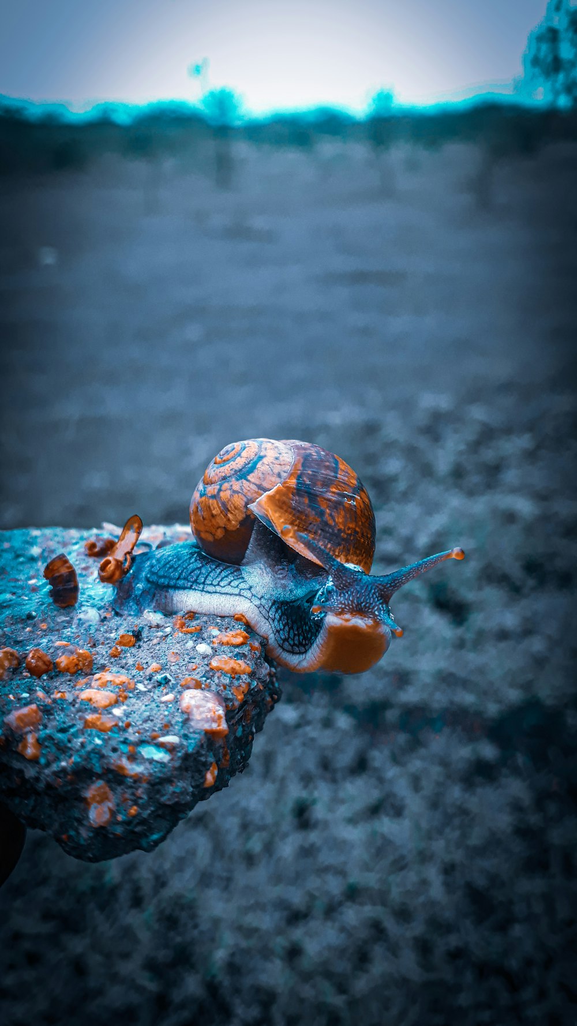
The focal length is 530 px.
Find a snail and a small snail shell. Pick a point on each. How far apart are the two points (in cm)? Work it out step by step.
Snail: pixel (278, 558), depth ≈ 8.6 cm
Small snail shell: pixel (283, 502), depth ≈ 7.9 cm
Difference in the image plane ≈ 0.9 cm
Depth difference = 8.6 - 7.9 = 0.7 cm
Total distance = √(difference in the image plane² + depth difference²) = √(0.9² + 0.7²) = 1.1 cm
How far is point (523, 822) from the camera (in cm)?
9.8
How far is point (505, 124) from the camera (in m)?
0.121
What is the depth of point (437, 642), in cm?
11.2
